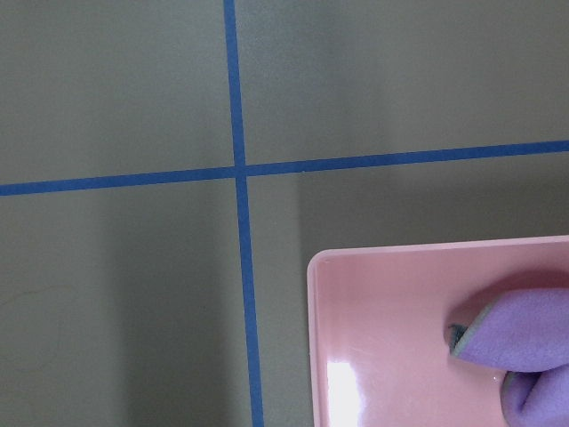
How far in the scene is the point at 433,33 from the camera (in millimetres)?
374

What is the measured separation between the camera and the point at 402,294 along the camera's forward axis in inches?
14.21

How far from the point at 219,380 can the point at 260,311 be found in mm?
70

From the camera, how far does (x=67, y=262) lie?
36.8cm

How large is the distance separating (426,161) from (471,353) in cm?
16.5

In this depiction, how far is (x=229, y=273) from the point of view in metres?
0.367

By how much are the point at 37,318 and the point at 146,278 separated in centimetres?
10.3

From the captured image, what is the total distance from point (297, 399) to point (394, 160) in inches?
9.01

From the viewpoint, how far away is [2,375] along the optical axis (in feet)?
1.192

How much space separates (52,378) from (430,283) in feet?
1.129

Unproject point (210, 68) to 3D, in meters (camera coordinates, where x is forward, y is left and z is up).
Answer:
(0.375, 0.069, 0.131)

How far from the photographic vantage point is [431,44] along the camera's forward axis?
374mm

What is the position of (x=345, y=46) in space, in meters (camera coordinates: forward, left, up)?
(0.375, -0.054, 0.151)

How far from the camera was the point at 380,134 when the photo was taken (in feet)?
1.217

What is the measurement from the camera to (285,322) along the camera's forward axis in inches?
14.33

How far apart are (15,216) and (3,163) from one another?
5.0 cm

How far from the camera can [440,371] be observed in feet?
1.173

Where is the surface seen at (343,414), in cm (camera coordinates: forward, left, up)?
(35.7, -5.0, -17.5)
